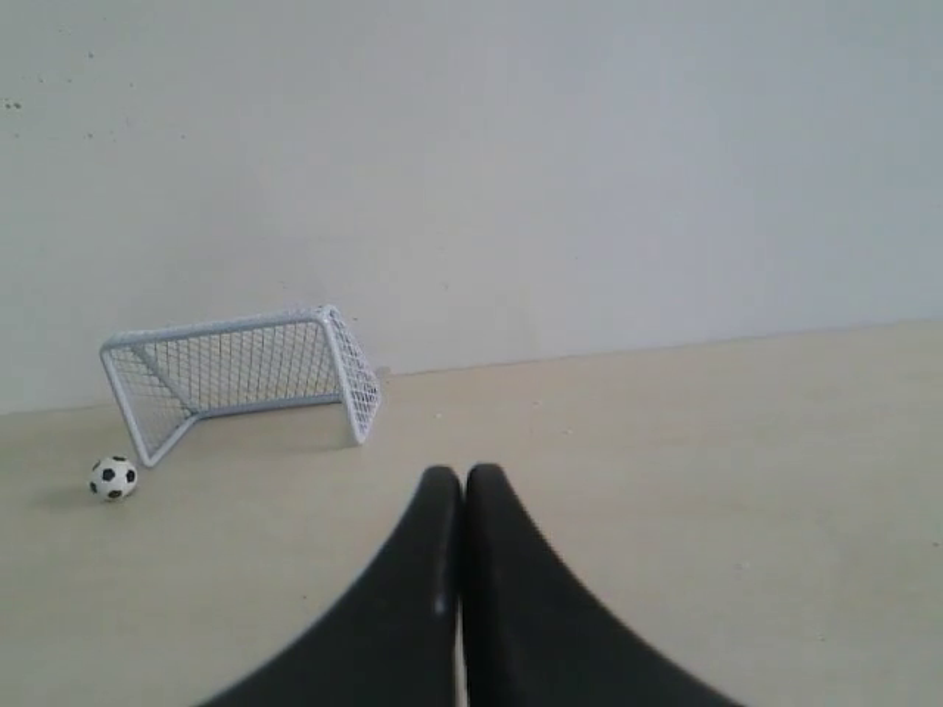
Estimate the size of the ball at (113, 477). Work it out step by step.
Real size ≈ 3.6 cm
Edge pixels: (113, 457), (113, 500)
Size in pixels = 500 - 457 = 43 px
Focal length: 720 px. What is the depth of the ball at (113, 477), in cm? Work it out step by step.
Depth = focal length · real size / size in pixels = 720 · 3.6 / 43 = 60.3 cm
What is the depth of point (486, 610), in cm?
7.7
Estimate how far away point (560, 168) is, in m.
0.624
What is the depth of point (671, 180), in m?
0.616
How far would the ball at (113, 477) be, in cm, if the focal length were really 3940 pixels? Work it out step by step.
Depth = focal length · real size / size in pixels = 3940 · 3.6 / 43 = 329.9 cm
